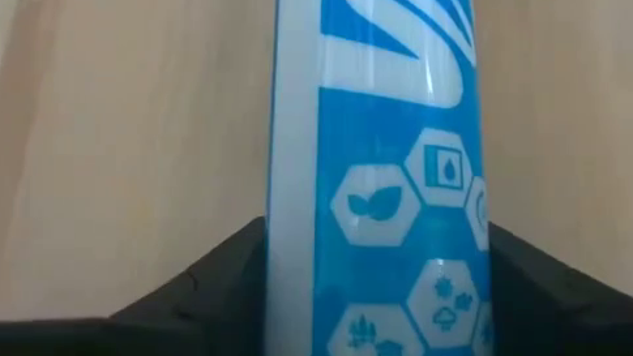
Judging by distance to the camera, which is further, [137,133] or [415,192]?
[137,133]

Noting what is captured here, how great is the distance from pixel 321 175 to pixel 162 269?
5.9cm

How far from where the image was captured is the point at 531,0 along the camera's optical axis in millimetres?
125

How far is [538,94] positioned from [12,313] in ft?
0.511

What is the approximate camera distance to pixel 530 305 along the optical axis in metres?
0.070

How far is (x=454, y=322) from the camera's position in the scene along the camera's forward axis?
0.075 meters

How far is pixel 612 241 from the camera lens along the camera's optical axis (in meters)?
0.114

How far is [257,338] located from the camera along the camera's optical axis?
0.086 metres

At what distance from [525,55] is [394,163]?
7.4 cm

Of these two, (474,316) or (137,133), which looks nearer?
(474,316)

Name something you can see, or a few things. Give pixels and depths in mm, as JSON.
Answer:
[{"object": "tube", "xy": [379, 161], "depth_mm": 77}]

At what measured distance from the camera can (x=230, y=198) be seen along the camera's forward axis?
0.116m

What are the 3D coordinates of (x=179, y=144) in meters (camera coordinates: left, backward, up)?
(0.038, -0.118, 0.010)

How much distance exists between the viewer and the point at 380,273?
74mm

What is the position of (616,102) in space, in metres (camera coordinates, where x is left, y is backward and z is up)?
(-0.087, -0.120, 0.022)

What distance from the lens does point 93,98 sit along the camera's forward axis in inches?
4.75

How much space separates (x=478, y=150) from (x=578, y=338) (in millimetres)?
39
